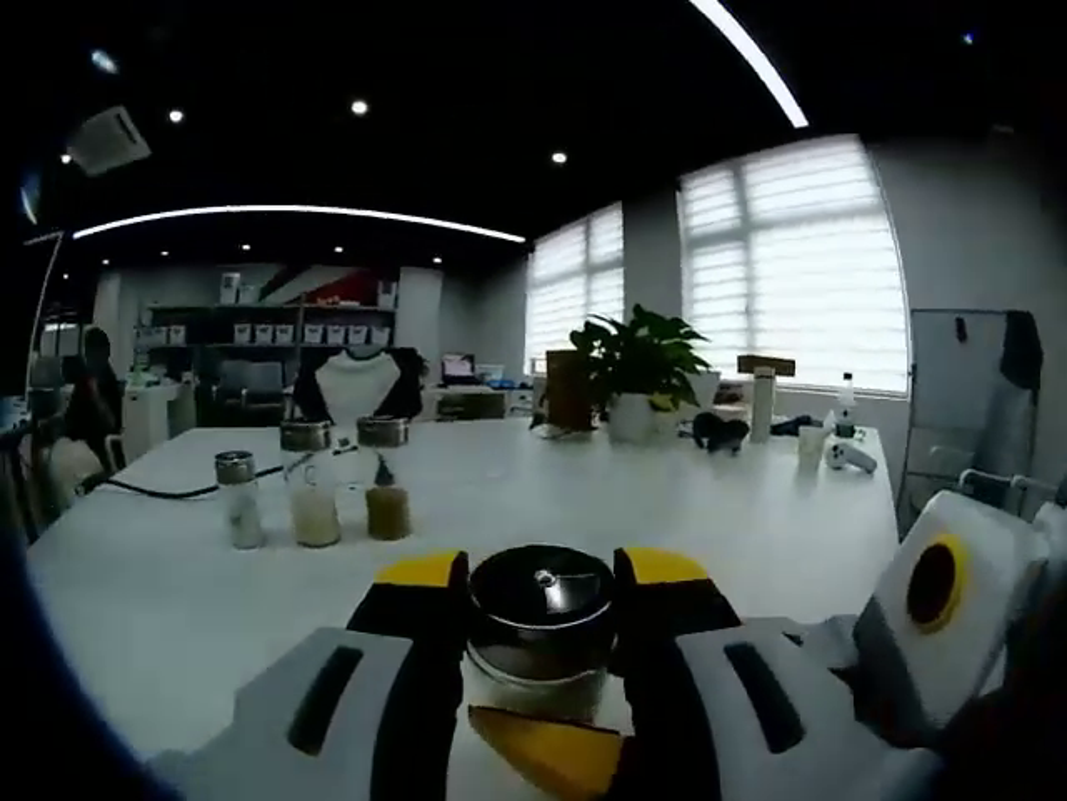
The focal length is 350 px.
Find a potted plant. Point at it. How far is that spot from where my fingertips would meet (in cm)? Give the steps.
Where the fingertips would meet: at (538, 532), depth ~ 12.4 cm
Potted plant: at (642, 359), depth ~ 87.7 cm
Forward = object depth - fingertip depth = 87.7 - 12.4 = 75.3 cm
Right of the fingertips ~ 25.4 cm
Down from the fingertips ~ -14.6 cm
Distance = sqrt(forward**2 + right**2 + down**2) = sqrt(75.3**2 + 25.4**2 + (-14.6)**2) = 80.8 cm
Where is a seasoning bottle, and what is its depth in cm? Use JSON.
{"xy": [387, 501], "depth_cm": 31.1}
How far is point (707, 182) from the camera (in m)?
2.227
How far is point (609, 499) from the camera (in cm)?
47.5
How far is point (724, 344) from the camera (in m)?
2.273
